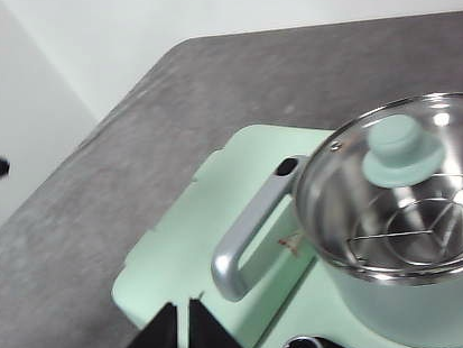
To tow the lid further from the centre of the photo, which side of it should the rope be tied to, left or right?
right
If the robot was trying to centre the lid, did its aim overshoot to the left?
yes
